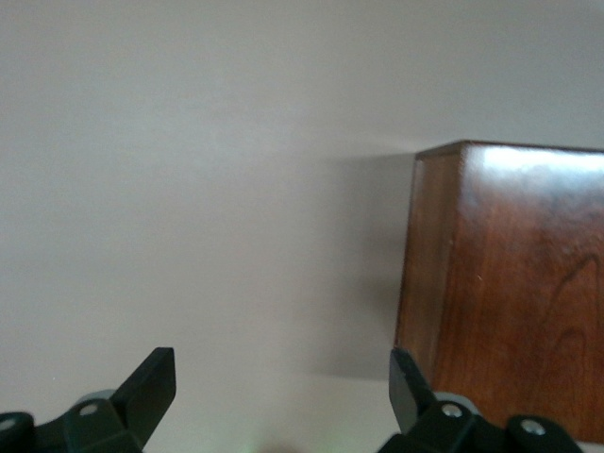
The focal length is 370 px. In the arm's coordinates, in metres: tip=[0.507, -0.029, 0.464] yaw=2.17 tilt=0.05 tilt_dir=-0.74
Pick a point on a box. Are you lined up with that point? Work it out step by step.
Box: pixel (510, 283)
Spot straight below the gripper: (313, 239)
Gap right in the picture: about 0.230 m
Gap up in the picture: about -0.029 m
Picture right, in the arm's axes = (cos(yaw), sin(yaw)) = (cos(2.17), sin(2.17)) = (-0.564, 0.826)
Picture up, in the arm's axes = (-sin(yaw), cos(yaw)) = (-0.826, -0.564)
Move = gap right * picture right + gap up * picture up = 0.230 * (-0.564, 0.826) + (-0.029) * (-0.826, -0.564) = (-0.106, 0.206) m
New position = tip + move = (0.507, -0.029) + (-0.106, 0.206) = (0.401, 0.177) m
Distance to move = sqrt((-0.106)^2 + 0.206^2) = 0.232 m
Lined up (within 0.02 m)? 0.232 >= 0.02, so no
